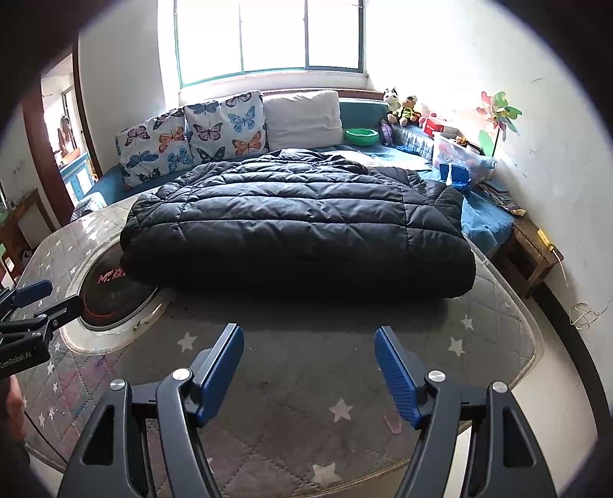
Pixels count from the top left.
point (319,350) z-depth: 20cm
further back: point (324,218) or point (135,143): point (135,143)
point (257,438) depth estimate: 14cm
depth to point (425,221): 21cm
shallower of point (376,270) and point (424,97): point (376,270)
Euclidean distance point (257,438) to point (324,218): 19cm
